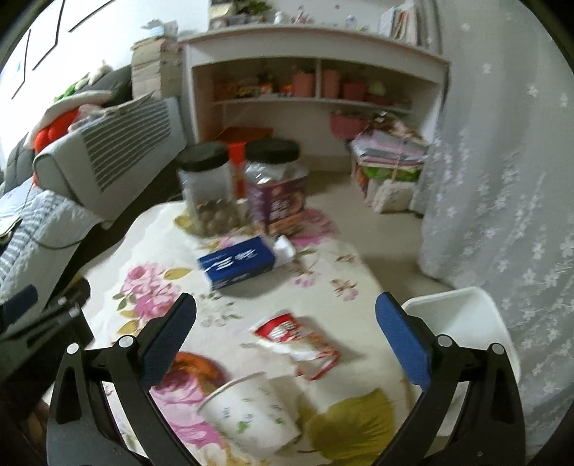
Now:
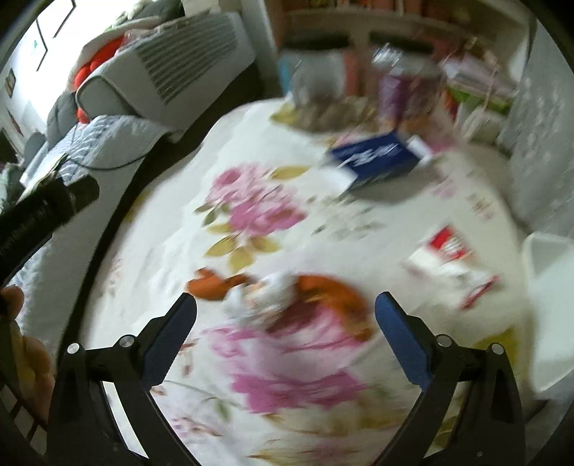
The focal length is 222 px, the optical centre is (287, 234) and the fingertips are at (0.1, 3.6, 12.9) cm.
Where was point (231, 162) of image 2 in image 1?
[139, 261]
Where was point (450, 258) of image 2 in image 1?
[277, 341]
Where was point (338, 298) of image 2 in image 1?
[201, 369]
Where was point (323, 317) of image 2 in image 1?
[192, 382]
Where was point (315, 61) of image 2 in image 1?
[200, 178]
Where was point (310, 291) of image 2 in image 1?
[181, 363]
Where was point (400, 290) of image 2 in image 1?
[249, 364]
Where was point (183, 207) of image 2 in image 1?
[105, 292]
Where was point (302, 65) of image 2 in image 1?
[189, 182]
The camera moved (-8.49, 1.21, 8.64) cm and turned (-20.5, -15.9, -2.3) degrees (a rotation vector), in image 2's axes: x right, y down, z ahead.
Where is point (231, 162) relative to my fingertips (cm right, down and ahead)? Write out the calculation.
Same point in image 1: (139, 261)
Lens distortion: too large to triangulate
Depth ≈ 31.8 cm
Right of the camera ≈ -8.6 cm
Down from the camera ≈ -10.9 cm
From the fingertips = (right, down, depth) − fingertips = (-8.6, -10.9, 31.8) − (0.1, 3.6, 12.9) = (-8.7, -14.5, 18.9) cm
Between the fingers? no
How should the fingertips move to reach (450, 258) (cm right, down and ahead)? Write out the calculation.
Same point in image 1: (277, 341)
Lens distortion: too large to triangulate
Depth ≈ 14.3 cm
Right of the camera ≈ 13.2 cm
Down from the camera ≈ 2.0 cm
From the fingertips = (right, down, depth) − fingertips = (13.2, 2.0, 14.3) − (0.1, 3.6, 12.9) = (13.1, -1.6, 1.4) cm
Between the fingers? no
